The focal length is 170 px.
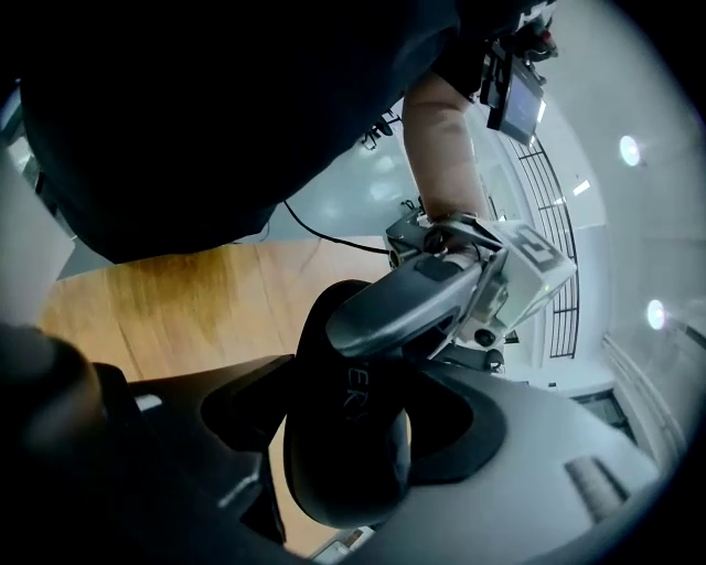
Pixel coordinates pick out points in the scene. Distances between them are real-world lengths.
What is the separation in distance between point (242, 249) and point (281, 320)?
156 millimetres

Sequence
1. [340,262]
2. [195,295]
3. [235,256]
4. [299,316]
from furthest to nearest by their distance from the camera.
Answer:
[340,262]
[299,316]
[235,256]
[195,295]

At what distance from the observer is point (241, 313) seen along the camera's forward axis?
0.258 metres

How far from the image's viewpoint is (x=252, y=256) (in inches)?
11.36

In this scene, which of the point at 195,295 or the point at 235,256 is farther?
the point at 235,256

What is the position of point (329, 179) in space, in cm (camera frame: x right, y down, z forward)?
(-25.8, -122.0, 190.2)

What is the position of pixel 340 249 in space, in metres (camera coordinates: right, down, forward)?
(-0.028, -0.077, 0.472)

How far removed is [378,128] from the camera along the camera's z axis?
2.293 meters

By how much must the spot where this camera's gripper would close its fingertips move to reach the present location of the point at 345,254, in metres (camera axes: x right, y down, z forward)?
(-0.005, -0.120, 0.381)

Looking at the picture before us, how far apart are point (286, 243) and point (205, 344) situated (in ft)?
0.813

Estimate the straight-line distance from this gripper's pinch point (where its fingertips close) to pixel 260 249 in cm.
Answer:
28.0

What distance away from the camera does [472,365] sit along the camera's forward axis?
3.868ft

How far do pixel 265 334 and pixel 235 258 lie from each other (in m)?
0.150

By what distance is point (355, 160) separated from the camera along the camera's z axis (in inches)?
92.12

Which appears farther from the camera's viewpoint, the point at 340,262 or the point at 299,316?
the point at 340,262

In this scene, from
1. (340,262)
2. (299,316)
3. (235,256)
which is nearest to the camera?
(235,256)

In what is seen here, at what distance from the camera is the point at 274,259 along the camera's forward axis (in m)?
0.322

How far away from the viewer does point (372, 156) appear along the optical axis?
8.749 ft

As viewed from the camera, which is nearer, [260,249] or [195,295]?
[195,295]

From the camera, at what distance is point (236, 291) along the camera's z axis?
0.849 ft

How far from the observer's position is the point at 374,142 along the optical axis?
2724 millimetres

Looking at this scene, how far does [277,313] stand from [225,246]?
0.521 ft

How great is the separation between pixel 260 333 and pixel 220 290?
4.14 inches

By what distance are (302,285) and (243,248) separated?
0.145 m

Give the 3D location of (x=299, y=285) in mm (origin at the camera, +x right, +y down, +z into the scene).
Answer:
(-111, 19, 357)
